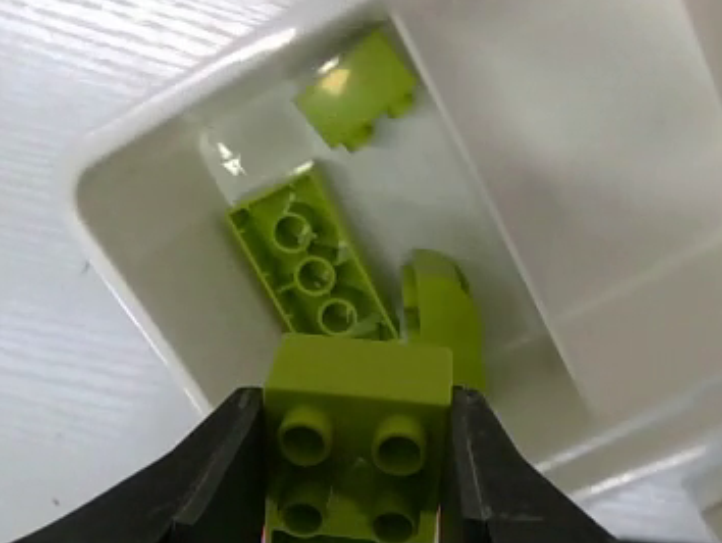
- Would an on-camera flash light the green lego at (364, 84) less strongly than the smaller lime lego at (355, 411)?
= yes
- Suppose the image is rotated 180 degrees. Which of the green lego at (364, 84) or the smaller lime lego at (355, 411) would end up nearer the top edge?
= the smaller lime lego
